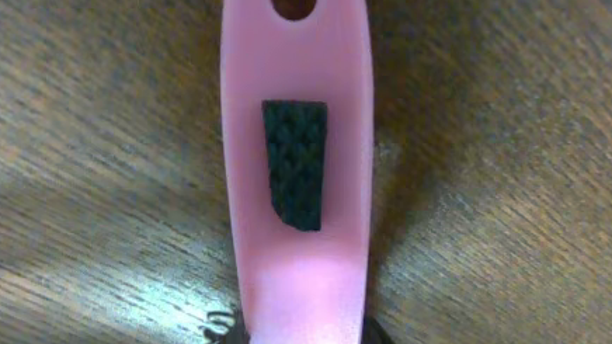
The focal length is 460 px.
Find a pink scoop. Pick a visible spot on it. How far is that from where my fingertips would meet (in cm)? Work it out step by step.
Where the fingertips would meet: pixel (311, 338), depth ≈ 9.5 cm
Pink scoop: pixel (302, 59), depth ≈ 6.3 cm
Forward = object depth - fingertip depth = 6.3 - 9.5 = -3.2 cm
Right of the fingertips ≈ -0.1 cm
Down from the fingertips ≈ -5.0 cm
Distance = √(forward² + right² + down²) = √((-3.2)² + (-0.1)² + (-5.0)²) = 5.9 cm
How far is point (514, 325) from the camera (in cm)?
10.3
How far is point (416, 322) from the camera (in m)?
0.100
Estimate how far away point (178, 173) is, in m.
0.079
